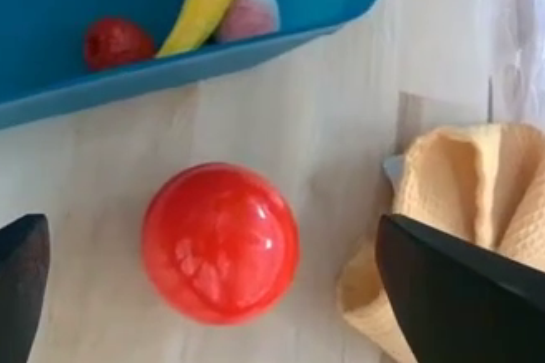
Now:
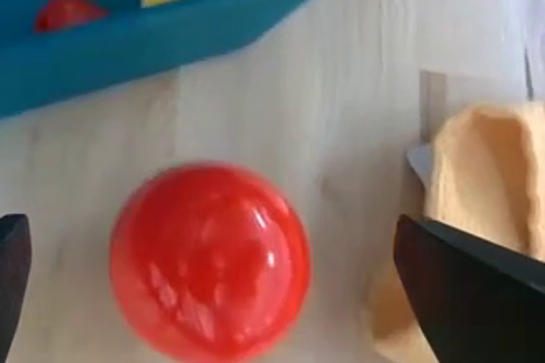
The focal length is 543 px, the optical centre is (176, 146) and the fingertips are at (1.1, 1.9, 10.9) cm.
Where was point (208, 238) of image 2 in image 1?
[221, 225]
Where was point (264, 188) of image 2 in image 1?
[264, 186]
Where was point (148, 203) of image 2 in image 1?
[174, 195]
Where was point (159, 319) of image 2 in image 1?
[179, 284]
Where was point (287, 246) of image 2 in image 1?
[282, 233]
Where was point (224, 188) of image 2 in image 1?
[234, 186]
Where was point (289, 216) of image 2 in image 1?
[284, 210]
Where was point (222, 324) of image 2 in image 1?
[227, 291]
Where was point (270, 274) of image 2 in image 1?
[268, 255]
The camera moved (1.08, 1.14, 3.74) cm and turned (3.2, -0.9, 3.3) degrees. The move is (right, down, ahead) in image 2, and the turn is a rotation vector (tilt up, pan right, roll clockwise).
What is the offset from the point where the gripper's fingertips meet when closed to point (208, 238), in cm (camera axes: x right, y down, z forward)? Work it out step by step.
Match in image 1: (221, 225)
Lens distortion: small
Corrected for the turn = (221, 225) rotated by (-3.2, 0.9, -3.3) degrees = (235, 253)
Shift in x = 235 - 208 = 27 px
Pixels from centre = 235 - 176 = 59 px
Depth = (focal length * move right - pixels from centre * move ahead) / shift = (543 * 1.08 - 59 * 3.74) / 27 = (586.44 - 220.66) / 27 = 365.78 / 27 = 13.5 cm
Right of the camera = (x - centre x) * depth / focal length = (208 - 176) * 13.5 / 543 = 0.8 cm
Down from the camera = (y - centre y) * depth / focal length = (238 - 146) * 13.5 / 543 = 2.3 cm
From the fingertips = (right, down, depth) - fingertips = (0.8, 2.3, 13.5) - (1.1, 1.9, 10.9) = (-0.3, 0.4, 2.6) cm
Would the fingertips close on that exact spot? no
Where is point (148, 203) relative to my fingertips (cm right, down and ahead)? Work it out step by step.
Match in image 1: (174, 195)
Lens distortion: small
Corrected for the turn = (174, 195) rotated by (-3.2, 0.9, -3.3) degrees = (186, 226)
Shift in x = 186 - 148 = 38 px
Pixels from centre = 186 - 176 = 10 px
Depth = (focal length * move right - pixels from centre * move ahead) / shift = (543 * 1.08 - 10 * 3.74) / 38 = (586.44 - 37.4) / 38 = 549.04 / 38 = 14.4 cm
Right of the camera = (x - centre x) * depth / focal length = (148 - 176) * 14.4 / 543 = -0.7 cm
Down from the camera = (y - centre y) * depth / focal length = (203 - 146) * 14.4 / 543 = 1.5 cm
From the fingertips = (right, down, depth) - fingertips = (-0.7, 1.5, 14.4) - (1.1, 1.9, 10.9) = (-1.8, -0.4, 3.5) cm
Would the fingertips close on that exact spot? no
